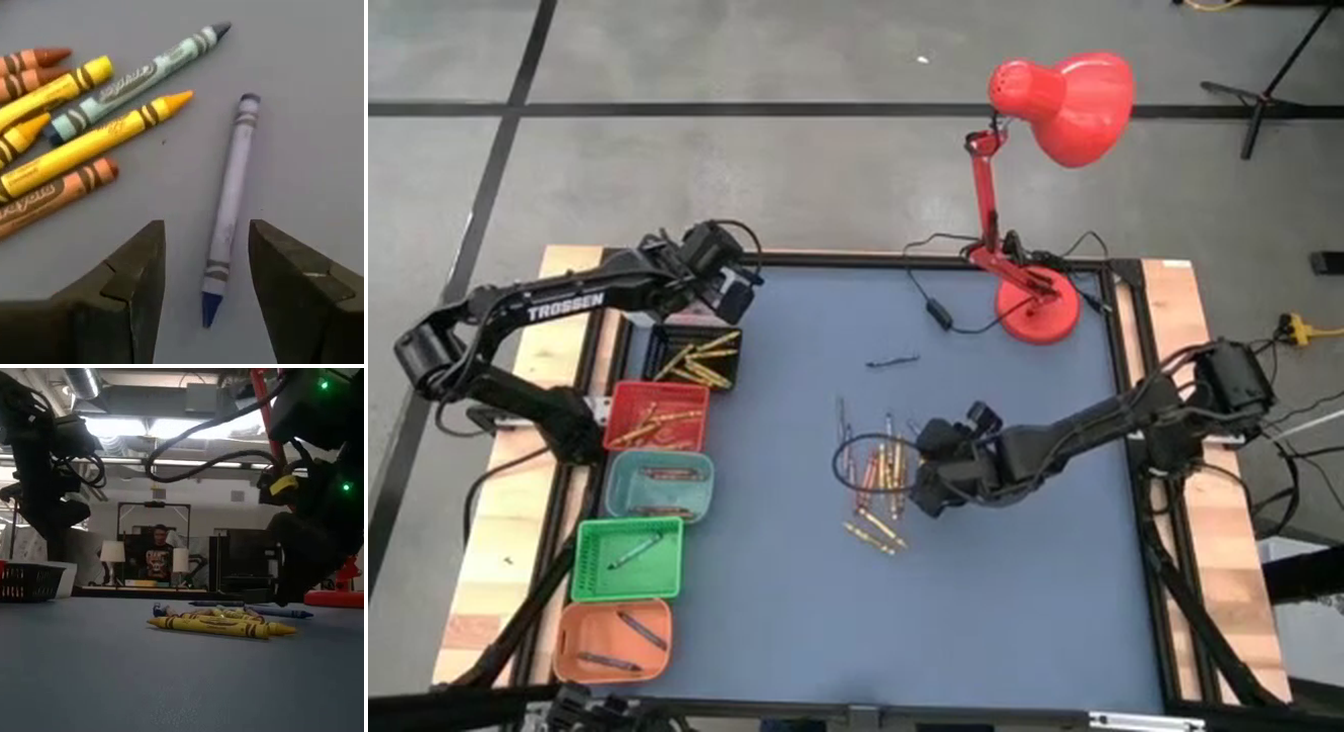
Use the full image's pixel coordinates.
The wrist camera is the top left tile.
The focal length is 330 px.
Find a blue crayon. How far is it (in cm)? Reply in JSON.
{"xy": [226, 205], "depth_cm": 12.3}
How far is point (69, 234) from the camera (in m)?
0.12
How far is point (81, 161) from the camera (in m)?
0.12
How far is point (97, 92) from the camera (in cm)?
13.2
